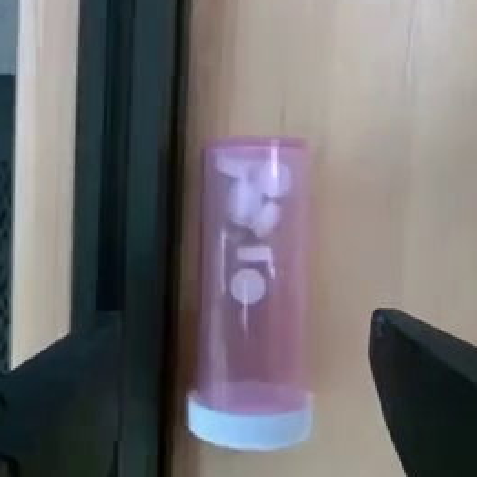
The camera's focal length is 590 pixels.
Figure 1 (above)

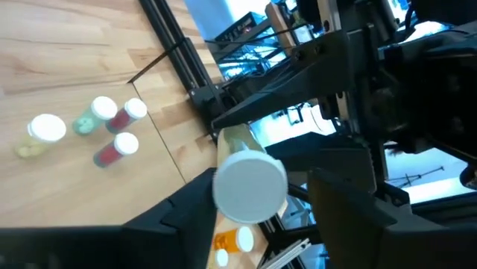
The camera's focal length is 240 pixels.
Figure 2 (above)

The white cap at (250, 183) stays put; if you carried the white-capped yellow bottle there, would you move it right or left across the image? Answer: Right.
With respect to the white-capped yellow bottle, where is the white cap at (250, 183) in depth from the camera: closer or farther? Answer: Closer.
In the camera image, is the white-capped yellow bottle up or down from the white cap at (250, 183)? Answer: Up.
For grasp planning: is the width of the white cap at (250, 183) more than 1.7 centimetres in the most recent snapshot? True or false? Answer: True.
